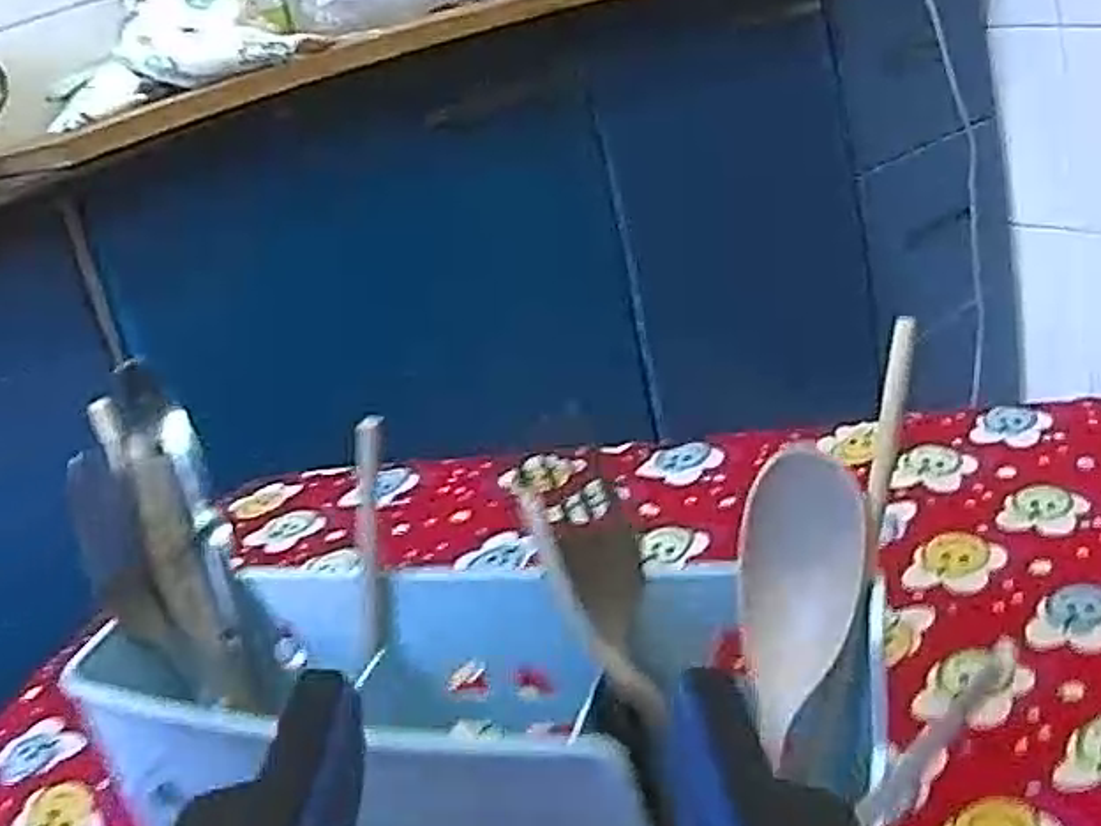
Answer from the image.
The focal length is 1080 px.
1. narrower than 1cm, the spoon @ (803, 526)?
Nope
